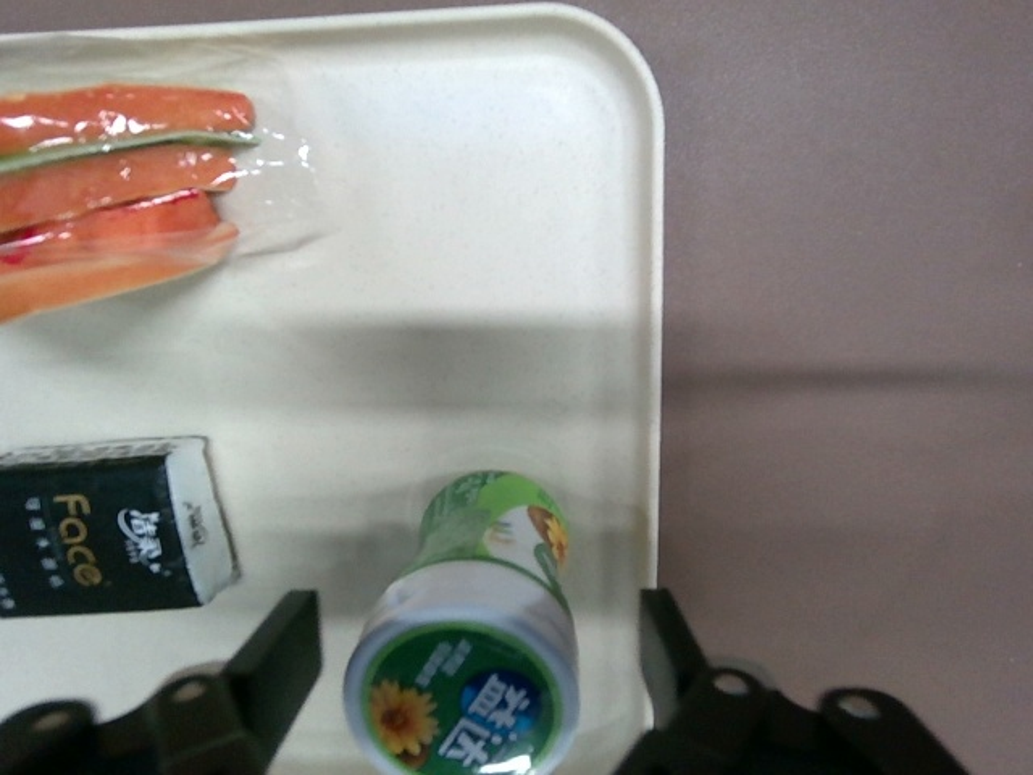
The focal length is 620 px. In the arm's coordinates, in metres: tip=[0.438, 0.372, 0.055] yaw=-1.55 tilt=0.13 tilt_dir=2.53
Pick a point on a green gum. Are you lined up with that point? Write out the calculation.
Green gum: pixel (468, 648)
Spot straight below the gripper: (484, 602)
Error right in the picture ≈ -0.001 m
Error up in the picture ≈ 0.002 m
Picture right, in the arm's axes = (cos(yaw), sin(yaw)) = (cos(-1.55), sin(-1.55)) = (0.021, -1.000)
Picture up, in the arm's axes = (-sin(yaw), cos(yaw)) = (1.000, 0.021)
Move = error right × picture right + error up × picture up = -0.001 × (0.021, -1.000) + 0.002 × (1.000, 0.021) = (0.002, 0.001) m
New position = tip + move = (0.438, 0.372) + (0.002, 0.001) = (0.440, 0.373) m
Distance to move = √(0.002² + 0.001²) = 0.002 m
Lined up (within 0.02 m)? 0.002 < 0.02, so yes
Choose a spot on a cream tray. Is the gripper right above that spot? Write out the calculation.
Cream tray: pixel (486, 242)
Spot straight below the gripper: (484, 602)
Error right in the picture ≈ -0.004 m
Error up in the picture ≈ 0.087 m
Picture right, in the arm's axes = (cos(yaw), sin(yaw)) = (cos(-1.55), sin(-1.55)) = (0.021, -1.000)
Picture up, in the arm's axes = (-sin(yaw), cos(yaw)) = (1.000, 0.021)
Move = error right × picture right + error up × picture up = -0.004 × (0.021, -1.000) + 0.087 × (1.000, 0.021) = (0.087, 0.006) m
New position = tip + move = (0.438, 0.372) + (0.087, 0.006) = (0.525, 0.378) m
Distance to move = √(0.087² + 0.006²) = 0.087 m
Lined up (within 0.02 m)? 0.087 ≥ 0.02, so no
